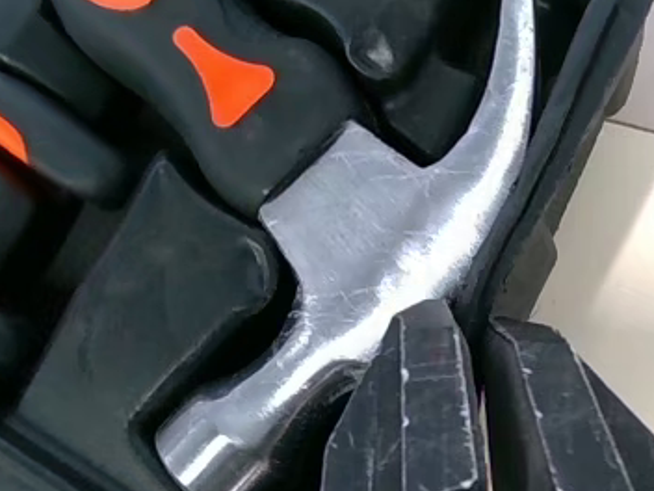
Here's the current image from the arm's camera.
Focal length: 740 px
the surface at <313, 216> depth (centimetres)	11.7
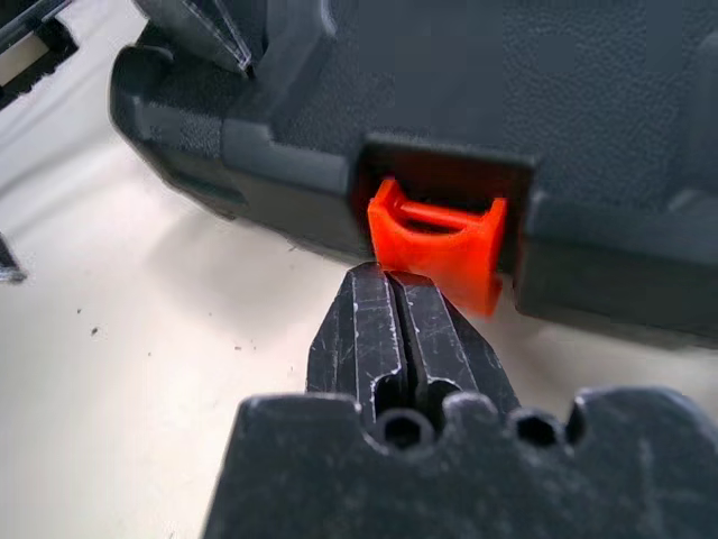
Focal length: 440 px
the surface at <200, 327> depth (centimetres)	16.0
